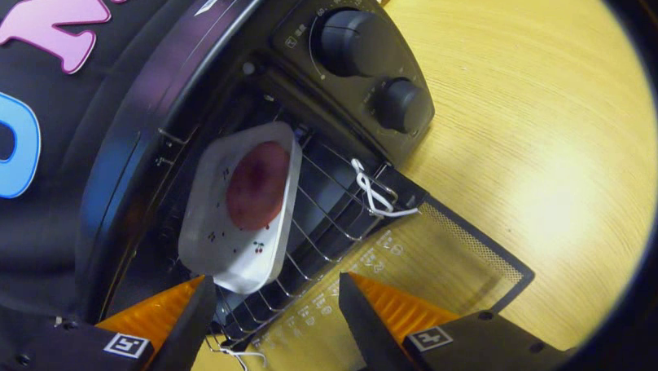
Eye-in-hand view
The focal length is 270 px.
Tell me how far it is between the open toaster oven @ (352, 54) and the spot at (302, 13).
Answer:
0.030 m.
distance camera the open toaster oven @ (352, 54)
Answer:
0.102 m.
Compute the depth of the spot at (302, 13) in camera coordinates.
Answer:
0.090 m.
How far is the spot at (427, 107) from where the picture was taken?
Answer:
0.162 m.
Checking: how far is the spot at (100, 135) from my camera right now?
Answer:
0.464 m.
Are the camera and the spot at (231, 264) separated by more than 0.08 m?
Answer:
Yes.
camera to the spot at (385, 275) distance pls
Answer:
0.211 m.
